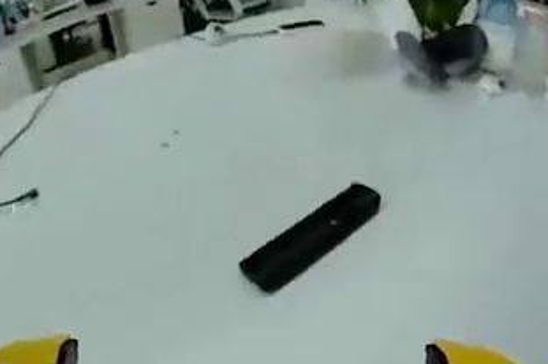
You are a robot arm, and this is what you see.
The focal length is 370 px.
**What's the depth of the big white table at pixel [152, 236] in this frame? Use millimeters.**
367 mm

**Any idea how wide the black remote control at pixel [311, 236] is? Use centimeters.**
3.8 cm

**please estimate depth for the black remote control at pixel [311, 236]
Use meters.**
0.321 m

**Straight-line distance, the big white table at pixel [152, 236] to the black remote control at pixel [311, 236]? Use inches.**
6.4 in

